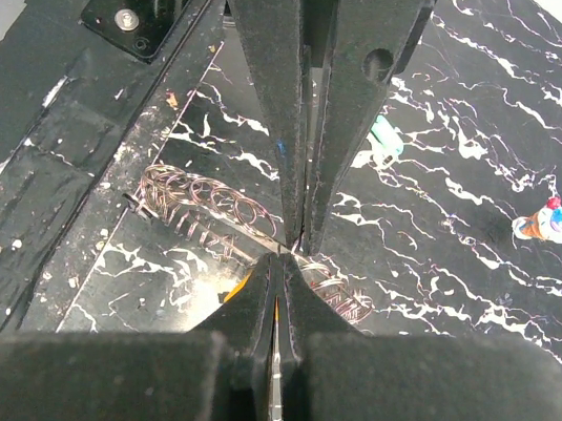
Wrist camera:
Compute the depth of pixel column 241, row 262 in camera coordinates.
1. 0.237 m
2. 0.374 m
2.
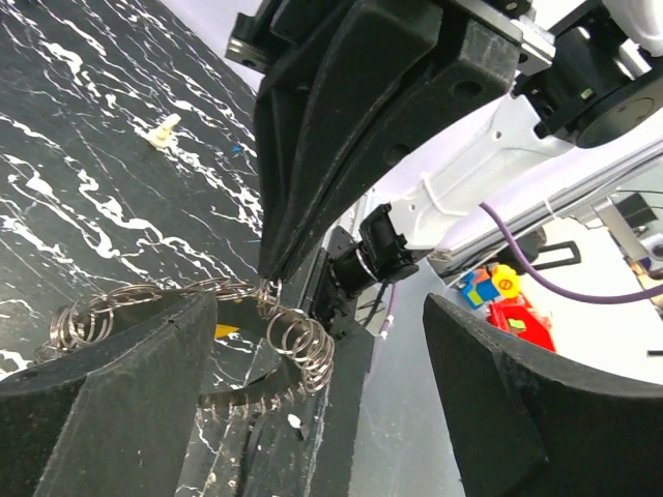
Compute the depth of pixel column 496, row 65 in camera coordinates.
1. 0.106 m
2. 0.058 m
1.
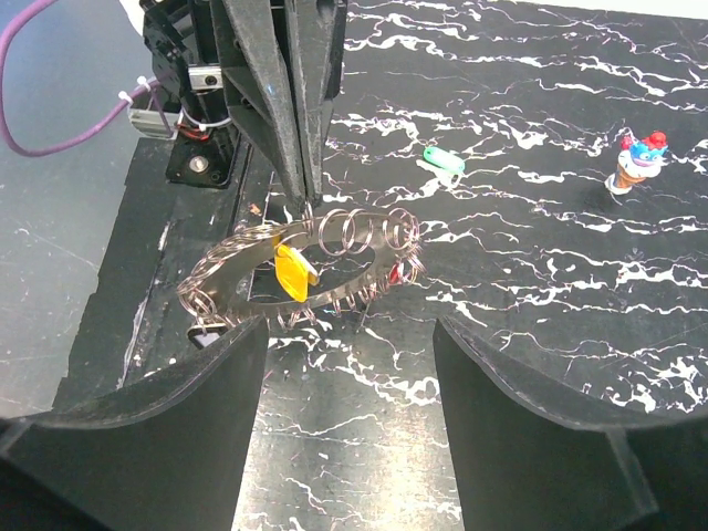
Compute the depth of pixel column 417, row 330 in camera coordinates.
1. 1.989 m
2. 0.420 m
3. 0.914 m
2.
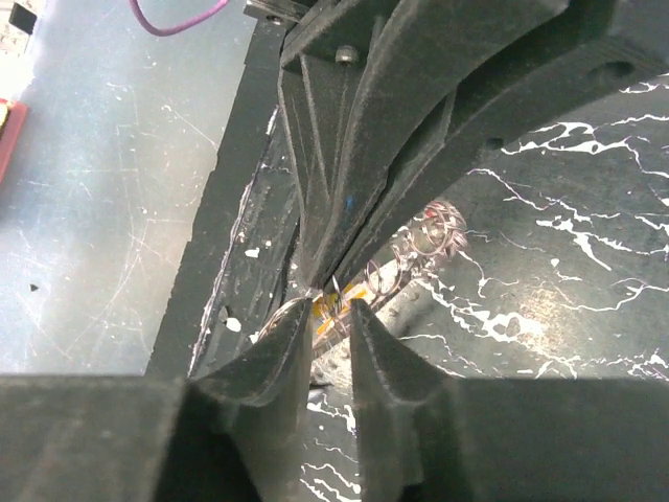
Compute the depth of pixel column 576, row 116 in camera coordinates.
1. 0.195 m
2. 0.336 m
2.
